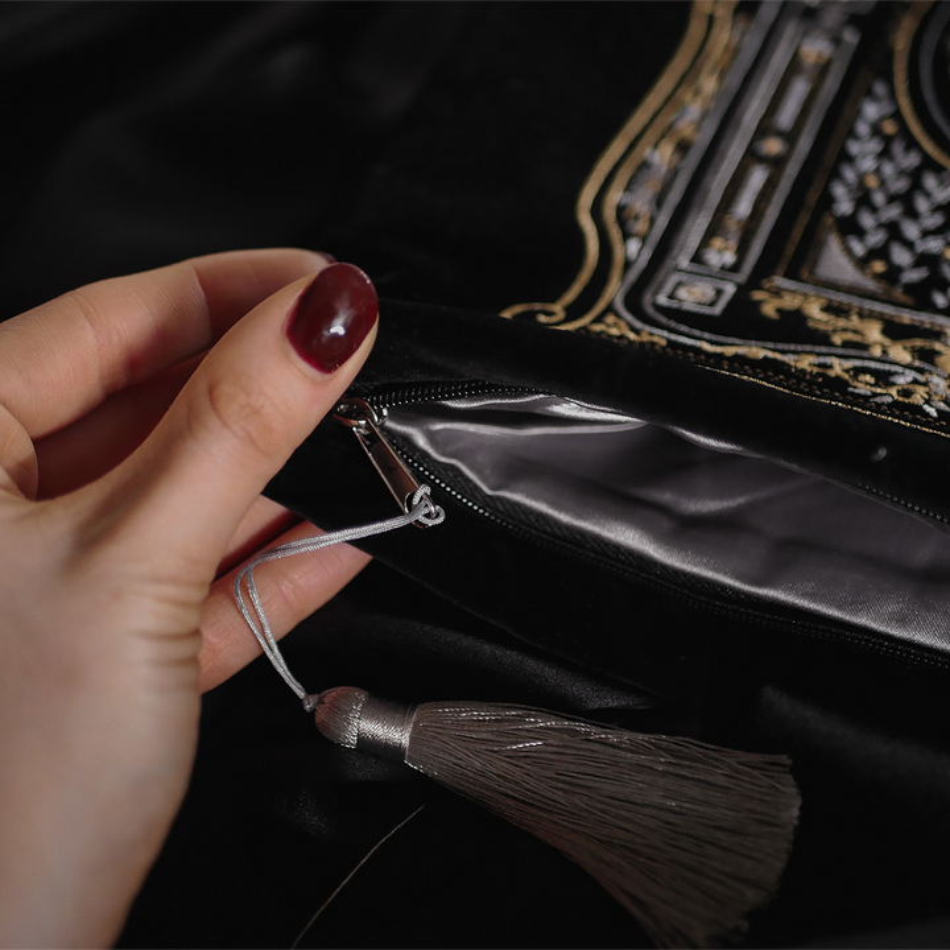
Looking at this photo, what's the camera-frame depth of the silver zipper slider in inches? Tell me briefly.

It's roughly 9 inches from the lens.

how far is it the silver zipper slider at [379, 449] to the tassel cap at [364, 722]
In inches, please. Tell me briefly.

Approximately 2 inches.

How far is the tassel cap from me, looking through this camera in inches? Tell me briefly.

Estimated at 8 inches.

